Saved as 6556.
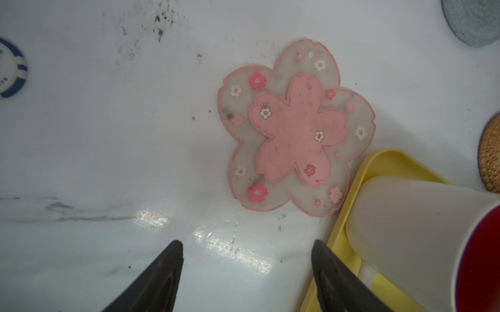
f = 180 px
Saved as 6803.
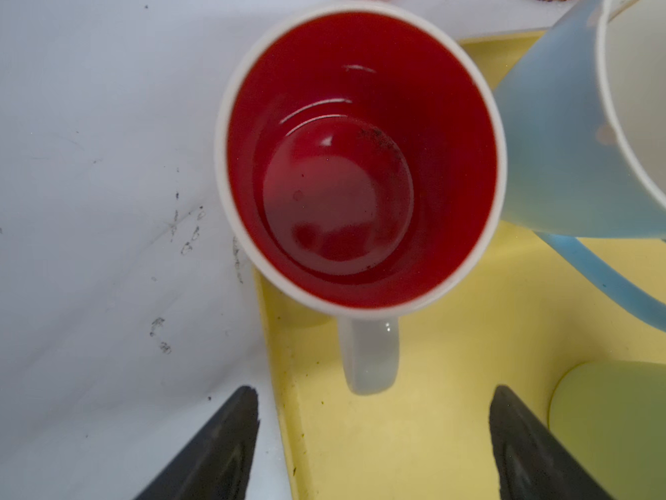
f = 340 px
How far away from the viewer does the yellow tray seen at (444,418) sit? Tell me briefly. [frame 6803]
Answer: The yellow tray seen at (444,418) sits about 17.5 centimeters away.
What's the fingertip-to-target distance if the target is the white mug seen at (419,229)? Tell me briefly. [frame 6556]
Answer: That's about 11.2 centimeters.
